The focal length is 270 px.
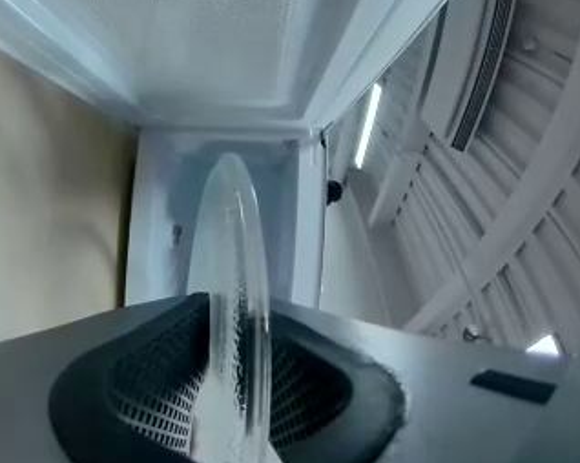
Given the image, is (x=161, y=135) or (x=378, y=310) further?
(x=378, y=310)

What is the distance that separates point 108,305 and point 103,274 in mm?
48

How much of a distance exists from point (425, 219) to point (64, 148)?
3595mm

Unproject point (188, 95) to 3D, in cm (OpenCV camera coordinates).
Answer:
(-9.0, -12.3, 21.7)

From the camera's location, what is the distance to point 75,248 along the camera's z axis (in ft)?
0.734

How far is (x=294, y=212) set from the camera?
13.16 inches

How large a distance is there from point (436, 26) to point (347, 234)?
2.791 meters

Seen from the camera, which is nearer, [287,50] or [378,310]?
[287,50]

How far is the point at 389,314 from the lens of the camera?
10.891 feet

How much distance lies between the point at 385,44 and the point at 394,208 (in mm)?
4040

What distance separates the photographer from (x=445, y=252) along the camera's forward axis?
292.7 cm

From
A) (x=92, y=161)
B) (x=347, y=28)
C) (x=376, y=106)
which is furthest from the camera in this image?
(x=376, y=106)

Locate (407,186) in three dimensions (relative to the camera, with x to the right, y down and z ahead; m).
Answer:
(1.568, -0.536, 3.629)

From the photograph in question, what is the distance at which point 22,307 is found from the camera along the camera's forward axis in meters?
0.157

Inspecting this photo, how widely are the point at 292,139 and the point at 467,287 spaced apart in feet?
8.475

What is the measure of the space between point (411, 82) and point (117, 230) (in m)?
3.752

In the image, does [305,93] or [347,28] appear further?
[305,93]

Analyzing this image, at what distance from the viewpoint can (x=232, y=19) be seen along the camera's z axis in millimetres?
118

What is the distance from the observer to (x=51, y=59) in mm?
111

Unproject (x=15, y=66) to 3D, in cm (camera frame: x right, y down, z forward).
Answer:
(-18.7, -10.5, 10.5)

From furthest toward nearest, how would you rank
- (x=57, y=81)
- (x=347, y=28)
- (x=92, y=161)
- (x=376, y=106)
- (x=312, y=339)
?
1. (x=376, y=106)
2. (x=92, y=161)
3. (x=57, y=81)
4. (x=347, y=28)
5. (x=312, y=339)

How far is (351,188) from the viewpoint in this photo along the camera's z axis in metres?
4.543

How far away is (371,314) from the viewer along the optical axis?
3.310 meters
